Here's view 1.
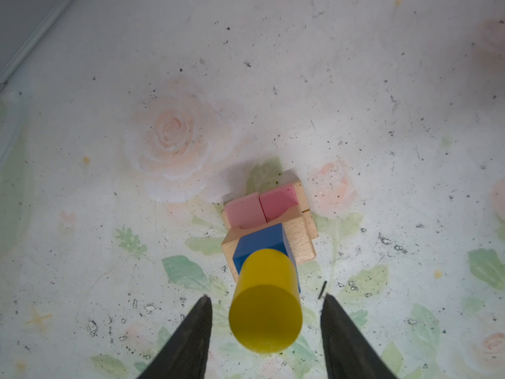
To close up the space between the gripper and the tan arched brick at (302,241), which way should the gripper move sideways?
Right.
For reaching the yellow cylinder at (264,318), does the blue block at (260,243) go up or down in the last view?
Down.
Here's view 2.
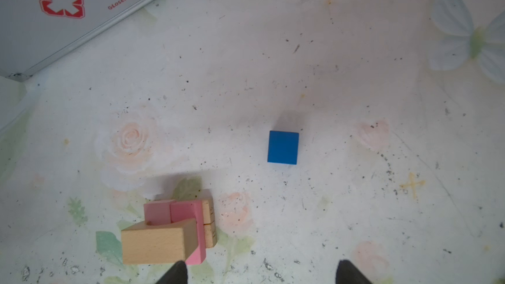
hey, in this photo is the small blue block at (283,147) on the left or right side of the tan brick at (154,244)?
Right.
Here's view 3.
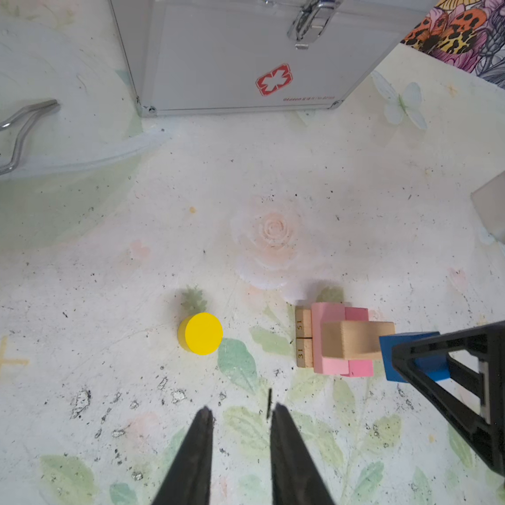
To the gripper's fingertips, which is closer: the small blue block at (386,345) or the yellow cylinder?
The yellow cylinder.
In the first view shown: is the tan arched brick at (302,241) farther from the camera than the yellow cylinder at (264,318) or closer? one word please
Farther.
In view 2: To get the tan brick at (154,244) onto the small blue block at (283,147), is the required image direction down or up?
Up.
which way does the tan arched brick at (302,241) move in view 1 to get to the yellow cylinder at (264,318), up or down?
Down.
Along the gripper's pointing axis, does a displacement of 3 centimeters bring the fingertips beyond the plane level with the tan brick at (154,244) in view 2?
No.
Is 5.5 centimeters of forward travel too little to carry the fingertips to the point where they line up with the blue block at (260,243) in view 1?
No.
